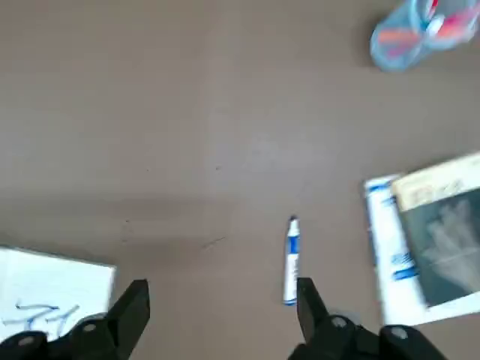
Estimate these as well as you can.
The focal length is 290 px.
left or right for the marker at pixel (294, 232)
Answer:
Right.
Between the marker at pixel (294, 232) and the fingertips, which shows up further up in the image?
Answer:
The marker at pixel (294, 232).
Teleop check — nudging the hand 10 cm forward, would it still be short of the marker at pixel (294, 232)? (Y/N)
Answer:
Y.
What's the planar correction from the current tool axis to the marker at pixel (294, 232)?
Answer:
Right by 9.0 cm; down by 5.8 cm.
